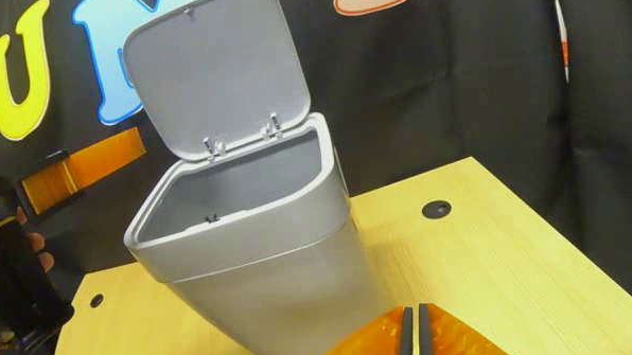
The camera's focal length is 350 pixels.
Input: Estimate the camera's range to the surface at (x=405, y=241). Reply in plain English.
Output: The surface at (x=405, y=241) sits about 21.7 inches away.
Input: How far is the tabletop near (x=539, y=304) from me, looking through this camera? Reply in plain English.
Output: Its depth is about 12.8 inches.
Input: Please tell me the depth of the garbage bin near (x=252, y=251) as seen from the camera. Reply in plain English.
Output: Around 10.1 inches.
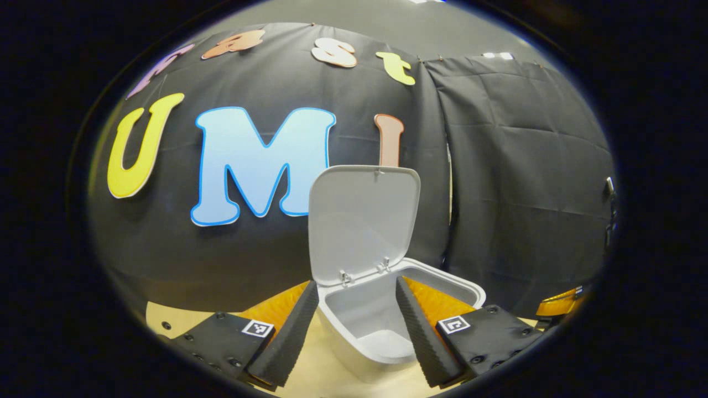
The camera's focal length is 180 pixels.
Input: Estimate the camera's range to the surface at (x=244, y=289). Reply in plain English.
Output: The surface at (x=244, y=289) sits about 15.6 inches away.
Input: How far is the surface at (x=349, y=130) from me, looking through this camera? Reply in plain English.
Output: Its depth is about 20.1 inches.
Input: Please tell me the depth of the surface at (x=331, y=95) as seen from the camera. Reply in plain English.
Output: Around 17.9 inches.
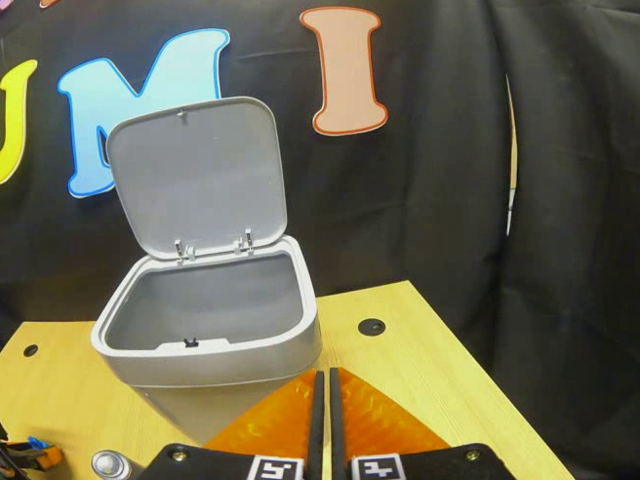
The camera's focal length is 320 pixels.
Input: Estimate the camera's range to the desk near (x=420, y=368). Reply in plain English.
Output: The desk near (x=420, y=368) sits about 18.9 inches away.
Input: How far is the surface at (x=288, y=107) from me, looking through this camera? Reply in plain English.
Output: Its depth is about 21.2 inches.
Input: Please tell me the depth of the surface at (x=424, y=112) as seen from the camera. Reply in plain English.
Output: Around 23.6 inches.
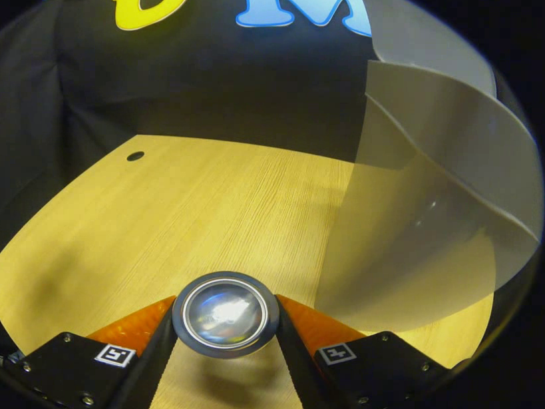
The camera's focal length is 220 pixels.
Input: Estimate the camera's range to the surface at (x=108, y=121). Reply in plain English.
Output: The surface at (x=108, y=121) sits about 21.7 inches away.
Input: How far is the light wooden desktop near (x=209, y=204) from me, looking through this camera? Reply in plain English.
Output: Its depth is about 15.6 inches.
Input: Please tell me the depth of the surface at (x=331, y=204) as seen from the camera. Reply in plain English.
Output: Around 16.2 inches.
